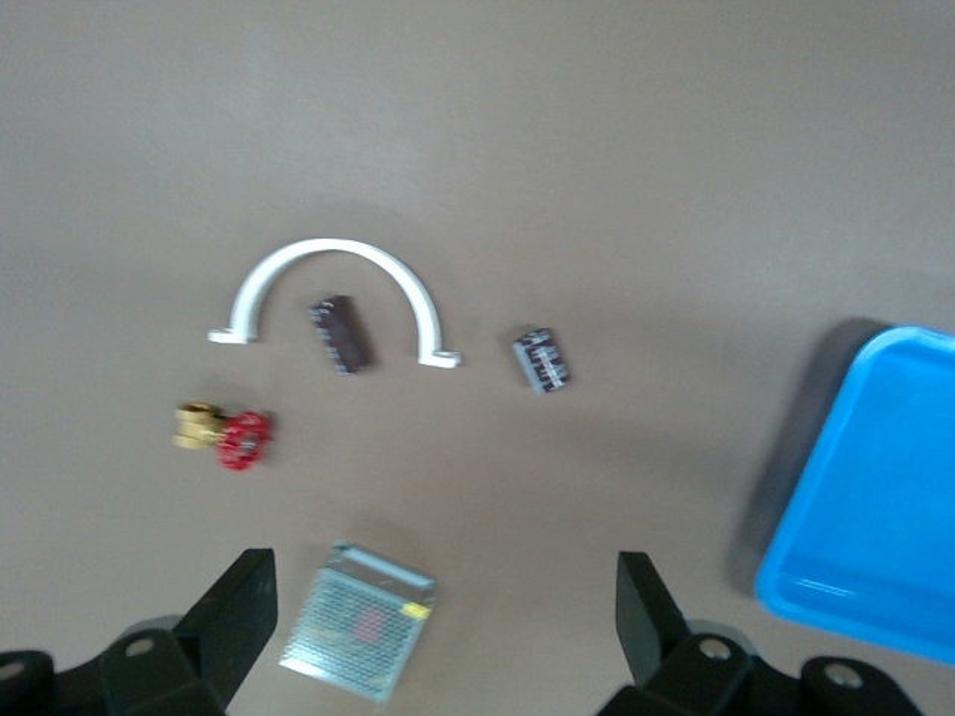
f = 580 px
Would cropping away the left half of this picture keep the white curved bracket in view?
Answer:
No
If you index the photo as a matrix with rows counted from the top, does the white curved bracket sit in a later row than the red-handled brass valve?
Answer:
No
